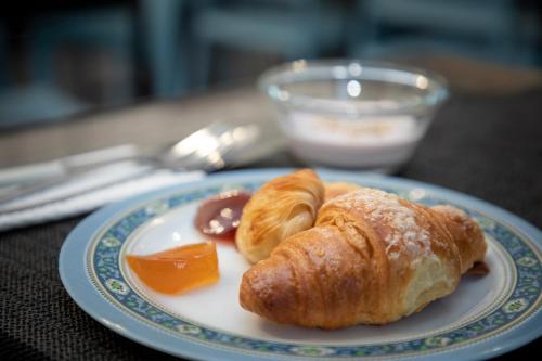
(1) As seen in the photo, which lies farther from the camera: the bowl rim at <352, 72> or point <142, 169>? Format: JSON
Solution: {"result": "bowl rim at <352, 72>"}
(2) How far off is the red jam at <221, 215> from whoever took this picture, in inches? Format: JSON
Solution: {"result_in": 21}
(3) For this image, is the camera closer to the glass bowl at <353, 110> or not, when compared with the croissant at <363, 263>? Format: JSON
Solution: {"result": false}
(4) Check which of point <450, 125> and the orange marmalade at <178, 268> is farther from the camera. Format: JSON
Solution: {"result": "point <450, 125>"}
(5) From the camera, how far is point <262, 163>, in inches? Format: JSON
Solution: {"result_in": 26}
(6) What distance is there between the orange marmalade at <178, 268> and the croissant at <363, 263>, in inches? Format: JSON
Solution: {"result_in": 4}
